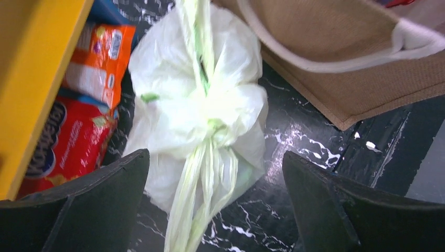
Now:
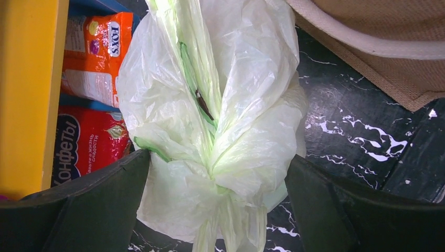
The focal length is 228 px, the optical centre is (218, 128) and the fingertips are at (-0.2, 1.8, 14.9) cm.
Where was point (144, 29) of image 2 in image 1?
[159, 26]
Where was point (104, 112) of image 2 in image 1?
[91, 105]
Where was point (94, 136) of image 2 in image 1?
[78, 123]
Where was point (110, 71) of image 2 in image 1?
[106, 69]
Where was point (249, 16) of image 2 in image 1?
[233, 28]
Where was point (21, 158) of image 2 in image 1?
[13, 121]
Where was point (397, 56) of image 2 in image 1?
[322, 71]
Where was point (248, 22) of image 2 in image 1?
[233, 30]
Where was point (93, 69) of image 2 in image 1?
[91, 65]
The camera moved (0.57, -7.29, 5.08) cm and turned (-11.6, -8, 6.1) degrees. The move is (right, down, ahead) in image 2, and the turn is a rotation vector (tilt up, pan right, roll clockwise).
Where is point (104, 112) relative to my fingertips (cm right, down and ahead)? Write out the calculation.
Same point in image 1: (91, 105)
Lens distortion: small
With the camera's turn undone = (91, 105) rotated by (11.6, 8, -6.1) degrees = (122, 72)
Disparity in y = 72 - 112 = -40 px
Pixels from centre = 72 - 128 = -56 px
Depth = (focal length * move down - pixels from centre * move ahead) / disparity = (228 * (-7.29) - (-56) * 5.08) / (-40) = (-1662.12 - (-284.48)) / (-40) = -1377.64 / (-40) = 34.4 cm
Right of the camera: about -17.4 cm
Down from the camera: about -2.4 cm
From the fingertips = (right, down, depth) - fingertips = (-17.4, -2.4, 34.4) - (-0.2, 1.8, 14.9) = (-17.2, -4.2, 19.5) cm
Between the fingers? no
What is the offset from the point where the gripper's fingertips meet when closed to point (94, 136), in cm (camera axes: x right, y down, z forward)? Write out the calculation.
Same point in image 1: (78, 123)
Lens distortion: small
With the camera's turn undone = (78, 123) rotated by (11.6, 8, -6.1) degrees = (114, 91)
Disparity in y = 91 - 136 = -45 px
Pixels from centre = 91 - 128 = -37 px
Depth = (focal length * move down - pixels from centre * move ahead) / disparity = (228 * (-7.29) - (-37) * 5.08) / (-45) = (-1662.12 - (-187.96)) / (-45) = -1474.16 / (-45) = 32.8 cm
Right of the camera: about -18.1 cm
Down from the camera: about 1.2 cm
From the fingertips = (right, down, depth) - fingertips = (-18.1, 1.2, 32.8) - (-0.2, 1.8, 14.9) = (-17.9, -0.6, 17.9) cm
Between the fingers? no
